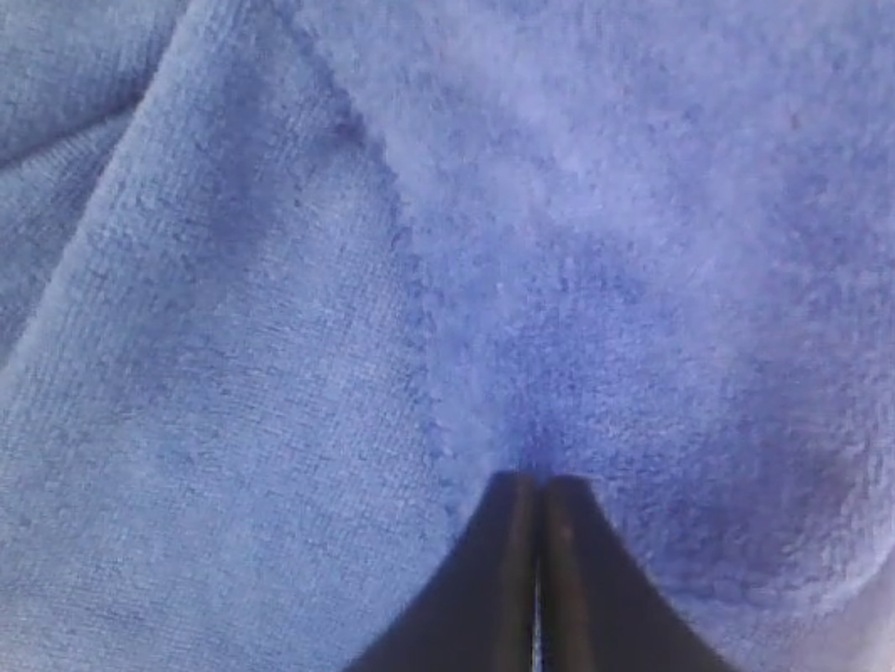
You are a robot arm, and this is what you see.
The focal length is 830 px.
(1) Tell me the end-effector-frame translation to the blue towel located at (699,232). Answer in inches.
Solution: right: 1.0; up: 1.6; forward: 0.9
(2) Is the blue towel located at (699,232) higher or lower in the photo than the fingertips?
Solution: higher
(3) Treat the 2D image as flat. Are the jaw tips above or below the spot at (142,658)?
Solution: above
